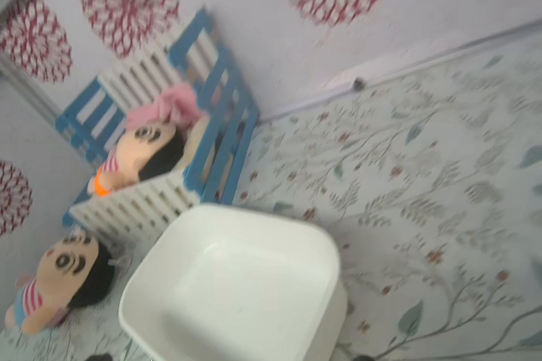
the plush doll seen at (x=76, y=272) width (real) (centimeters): 8.3
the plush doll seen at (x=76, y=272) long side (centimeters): 18.3
